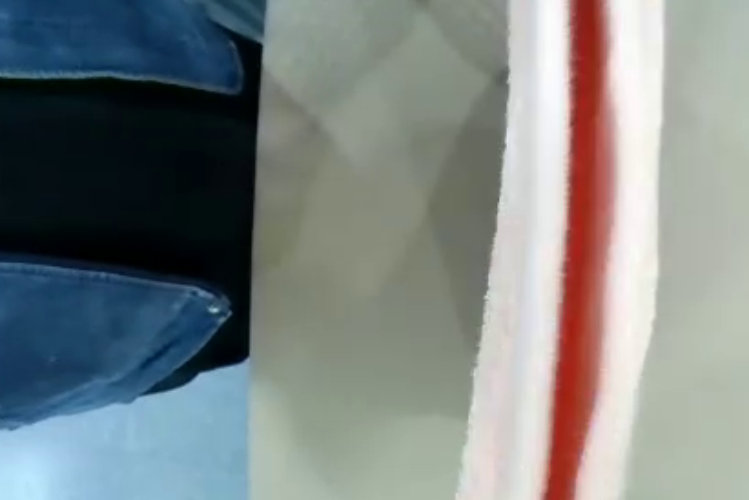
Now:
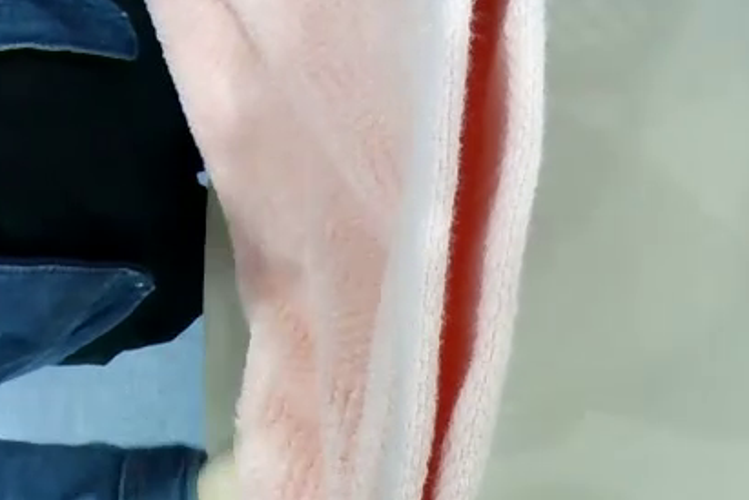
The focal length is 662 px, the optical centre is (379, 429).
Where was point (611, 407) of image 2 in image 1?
[648, 419]
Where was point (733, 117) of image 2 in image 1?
out of view
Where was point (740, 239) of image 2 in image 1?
out of view
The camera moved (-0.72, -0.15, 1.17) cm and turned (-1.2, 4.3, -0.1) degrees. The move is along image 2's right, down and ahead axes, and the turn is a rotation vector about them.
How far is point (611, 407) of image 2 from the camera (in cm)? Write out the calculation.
In image 1: (648, 419)
Lens distortion: too large to triangulate
Depth ~ 52.3 cm
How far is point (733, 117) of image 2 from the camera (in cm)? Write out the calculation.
In image 1: out of view, so can't triangulate
Depth ~ 44.3 cm
